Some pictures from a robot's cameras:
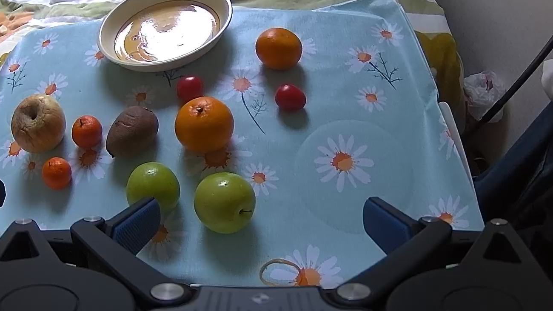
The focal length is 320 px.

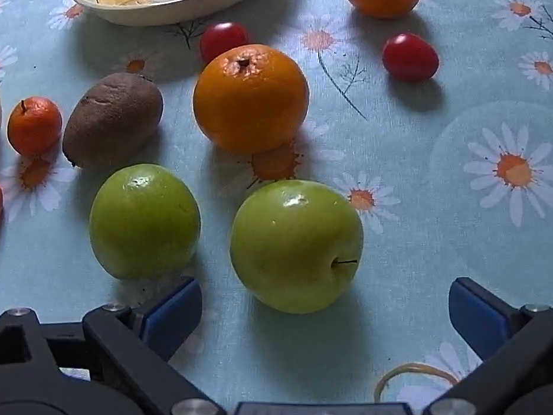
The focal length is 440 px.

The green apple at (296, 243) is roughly 2.1 inches across.
